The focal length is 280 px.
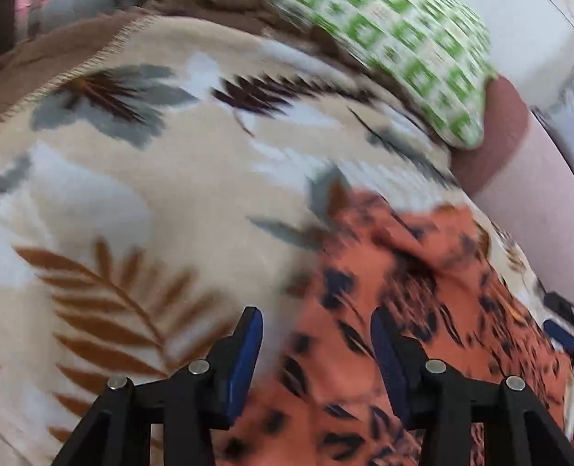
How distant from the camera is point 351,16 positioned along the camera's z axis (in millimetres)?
283

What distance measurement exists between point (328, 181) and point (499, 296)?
9.21 inches

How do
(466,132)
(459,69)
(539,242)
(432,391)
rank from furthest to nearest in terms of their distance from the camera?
(539,242)
(466,132)
(459,69)
(432,391)

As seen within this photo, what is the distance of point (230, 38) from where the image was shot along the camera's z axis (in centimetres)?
24.3

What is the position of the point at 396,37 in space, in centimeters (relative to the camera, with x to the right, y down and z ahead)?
(13.5, -26.0, 28.3)

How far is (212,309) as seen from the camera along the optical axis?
0.475 feet

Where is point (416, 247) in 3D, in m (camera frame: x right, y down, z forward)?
(0.097, 0.010, 0.195)

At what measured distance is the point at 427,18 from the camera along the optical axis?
0.270m

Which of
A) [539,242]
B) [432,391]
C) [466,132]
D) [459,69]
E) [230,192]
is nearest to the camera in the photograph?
[432,391]

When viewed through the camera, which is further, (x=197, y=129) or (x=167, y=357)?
(x=197, y=129)

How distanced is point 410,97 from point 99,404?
1.347 ft

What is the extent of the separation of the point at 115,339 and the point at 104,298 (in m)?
0.023

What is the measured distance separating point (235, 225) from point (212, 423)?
12.9 centimetres

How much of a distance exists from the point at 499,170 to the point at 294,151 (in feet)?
1.298

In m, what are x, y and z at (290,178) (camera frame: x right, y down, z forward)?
(0.003, -0.043, 0.219)

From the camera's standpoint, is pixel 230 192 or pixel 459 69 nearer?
pixel 230 192

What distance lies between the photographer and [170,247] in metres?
0.153

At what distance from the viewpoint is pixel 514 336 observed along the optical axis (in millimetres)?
228

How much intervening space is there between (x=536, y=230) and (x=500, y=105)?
0.257m

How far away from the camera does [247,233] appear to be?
7.08 inches

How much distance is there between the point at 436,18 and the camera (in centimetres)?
27.1

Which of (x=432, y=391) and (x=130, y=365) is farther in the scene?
(x=130, y=365)

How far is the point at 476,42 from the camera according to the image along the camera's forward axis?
0.287 meters
